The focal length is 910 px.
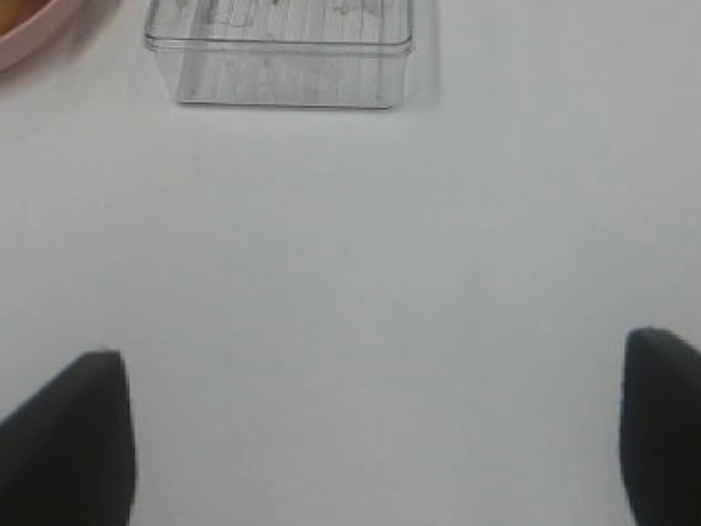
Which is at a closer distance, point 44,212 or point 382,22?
point 44,212

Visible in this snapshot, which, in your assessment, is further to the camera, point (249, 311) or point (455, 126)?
point (455, 126)

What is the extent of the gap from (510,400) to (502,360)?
1.8 centimetres

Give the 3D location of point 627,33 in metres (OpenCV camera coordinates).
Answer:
(0.155, -0.128, 0.499)

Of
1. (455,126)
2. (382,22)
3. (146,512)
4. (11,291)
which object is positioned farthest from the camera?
(382,22)

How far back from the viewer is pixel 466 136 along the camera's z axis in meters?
0.46

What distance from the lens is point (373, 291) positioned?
16.13 inches

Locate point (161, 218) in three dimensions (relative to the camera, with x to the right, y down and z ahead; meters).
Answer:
(-0.090, -0.021, 0.435)

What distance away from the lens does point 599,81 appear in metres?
0.48

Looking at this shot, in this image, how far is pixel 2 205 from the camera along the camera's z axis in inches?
17.34

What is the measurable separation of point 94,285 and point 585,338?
0.712 ft

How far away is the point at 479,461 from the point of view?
366 millimetres

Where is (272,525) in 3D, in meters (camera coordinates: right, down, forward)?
(-0.029, 0.097, 0.355)

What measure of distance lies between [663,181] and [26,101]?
0.33 metres

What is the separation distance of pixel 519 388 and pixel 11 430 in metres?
0.31

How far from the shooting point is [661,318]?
399mm

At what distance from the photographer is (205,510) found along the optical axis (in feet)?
1.18

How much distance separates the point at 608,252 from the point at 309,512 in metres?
0.18

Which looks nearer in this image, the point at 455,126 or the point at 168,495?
the point at 168,495

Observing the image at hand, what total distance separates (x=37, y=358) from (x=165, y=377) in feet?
0.18

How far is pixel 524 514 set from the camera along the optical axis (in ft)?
1.16

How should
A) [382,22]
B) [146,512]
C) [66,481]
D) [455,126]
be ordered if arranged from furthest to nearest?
[382,22] → [455,126] → [146,512] → [66,481]

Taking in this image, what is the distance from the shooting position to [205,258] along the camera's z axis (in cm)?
42.1
